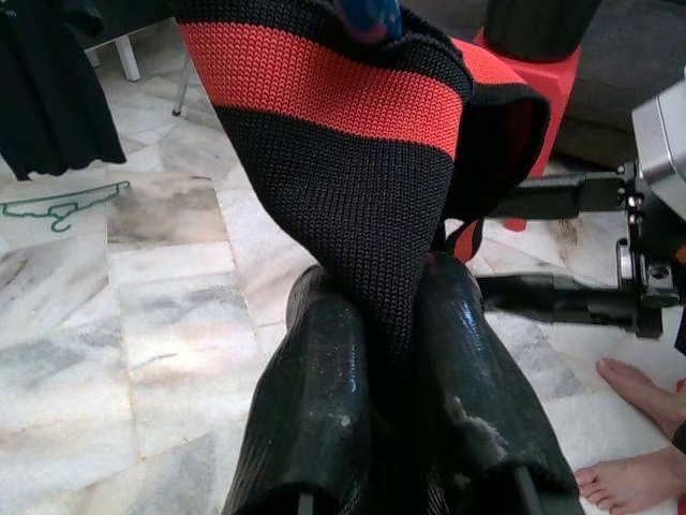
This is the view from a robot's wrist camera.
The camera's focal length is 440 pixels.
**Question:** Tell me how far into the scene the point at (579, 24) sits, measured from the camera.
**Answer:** 911 mm

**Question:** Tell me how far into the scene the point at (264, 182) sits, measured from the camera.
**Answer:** 77 mm

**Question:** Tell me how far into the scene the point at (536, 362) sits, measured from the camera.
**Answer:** 984 mm

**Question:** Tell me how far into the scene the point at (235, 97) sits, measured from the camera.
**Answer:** 74 mm

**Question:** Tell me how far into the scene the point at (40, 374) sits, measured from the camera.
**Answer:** 891 mm

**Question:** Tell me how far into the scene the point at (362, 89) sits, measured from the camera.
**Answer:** 75 mm

